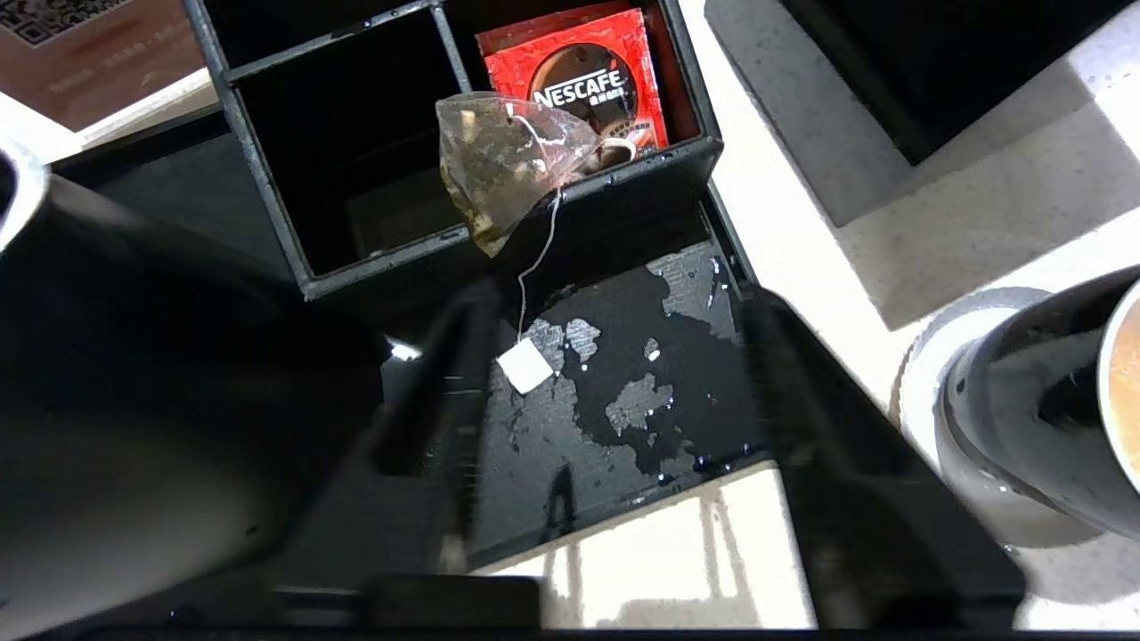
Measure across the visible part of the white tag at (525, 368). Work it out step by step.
Actual size ≈ 2.1 cm
Opposite edges: (510, 348), (538, 385)
Size in pixels = √((538 − 510)² + (385 − 348)²) = 46 px
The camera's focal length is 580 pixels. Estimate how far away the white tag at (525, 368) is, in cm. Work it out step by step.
Depth = focal length × actual size / size in pixels = 580 × 2.1 / 46 = 26.5 cm
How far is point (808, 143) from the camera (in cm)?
27.3
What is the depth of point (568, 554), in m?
0.253
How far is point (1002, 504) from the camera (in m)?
0.248
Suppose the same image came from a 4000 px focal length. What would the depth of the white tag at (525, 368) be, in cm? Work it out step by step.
Depth = focal length × actual size / size in pixels = 4000 × 2.1 / 46 = 182.6 cm
